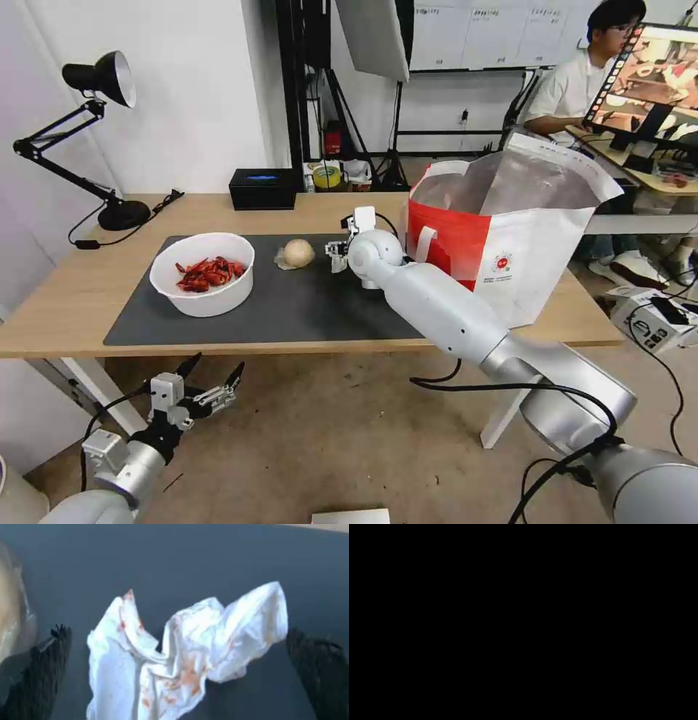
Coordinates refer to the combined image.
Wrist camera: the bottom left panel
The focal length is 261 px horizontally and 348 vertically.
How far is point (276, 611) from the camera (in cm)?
11.6
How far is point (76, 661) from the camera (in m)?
0.169
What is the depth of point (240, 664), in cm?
13.4
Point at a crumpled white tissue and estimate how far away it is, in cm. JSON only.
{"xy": [169, 674], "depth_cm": 13.7}
